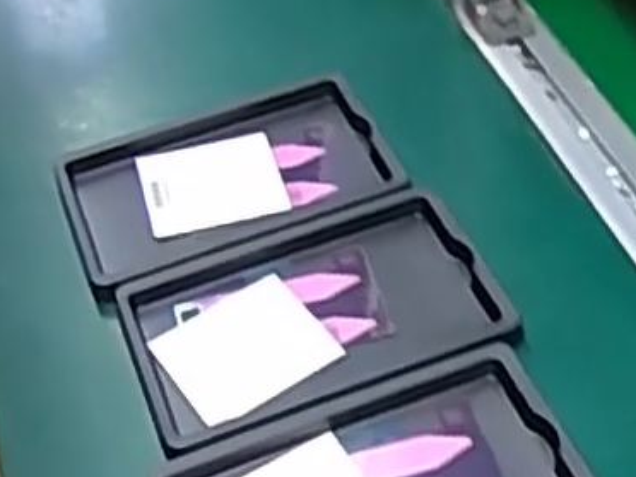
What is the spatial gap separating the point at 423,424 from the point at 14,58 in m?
0.331

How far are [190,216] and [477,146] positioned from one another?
0.485 feet

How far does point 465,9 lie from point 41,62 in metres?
0.243

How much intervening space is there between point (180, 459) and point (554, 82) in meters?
0.298

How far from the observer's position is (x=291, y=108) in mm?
598

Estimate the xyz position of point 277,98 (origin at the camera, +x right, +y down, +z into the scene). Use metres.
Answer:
(-0.021, -0.073, 0.597)

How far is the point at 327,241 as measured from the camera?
21.44 inches

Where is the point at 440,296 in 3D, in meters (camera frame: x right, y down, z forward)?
(0.054, 0.026, 0.520)

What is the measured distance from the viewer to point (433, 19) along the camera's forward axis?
65.6cm

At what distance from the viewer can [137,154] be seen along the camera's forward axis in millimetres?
583

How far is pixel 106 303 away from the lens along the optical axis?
52.7 centimetres

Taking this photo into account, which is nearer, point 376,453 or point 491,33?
point 376,453

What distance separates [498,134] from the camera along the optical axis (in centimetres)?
58.5

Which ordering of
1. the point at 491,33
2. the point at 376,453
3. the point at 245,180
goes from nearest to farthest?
the point at 376,453 < the point at 245,180 < the point at 491,33

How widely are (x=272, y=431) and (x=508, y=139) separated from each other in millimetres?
202

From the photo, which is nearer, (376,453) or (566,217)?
(376,453)

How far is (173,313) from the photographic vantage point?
1.709ft

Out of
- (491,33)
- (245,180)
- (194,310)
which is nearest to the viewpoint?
(194,310)

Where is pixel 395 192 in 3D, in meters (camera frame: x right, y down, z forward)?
(0.037, -0.022, 0.550)

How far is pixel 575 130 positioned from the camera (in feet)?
1.974

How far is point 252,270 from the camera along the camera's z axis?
1.746 ft

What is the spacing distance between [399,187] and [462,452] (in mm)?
136

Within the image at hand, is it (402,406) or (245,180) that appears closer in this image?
(402,406)
